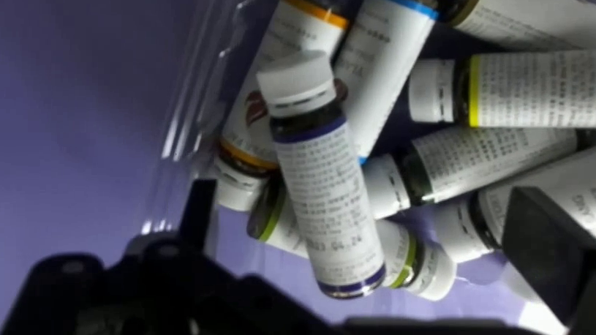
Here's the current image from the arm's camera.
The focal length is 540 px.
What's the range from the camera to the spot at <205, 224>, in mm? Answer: About 129 mm from the camera.
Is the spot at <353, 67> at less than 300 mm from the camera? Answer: yes
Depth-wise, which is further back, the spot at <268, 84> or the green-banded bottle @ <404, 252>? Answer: Farther: the green-banded bottle @ <404, 252>
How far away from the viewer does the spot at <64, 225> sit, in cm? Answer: About 20.9 cm.
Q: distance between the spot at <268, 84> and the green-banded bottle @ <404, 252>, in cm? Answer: I get 8.5 cm.
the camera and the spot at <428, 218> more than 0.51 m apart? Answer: no
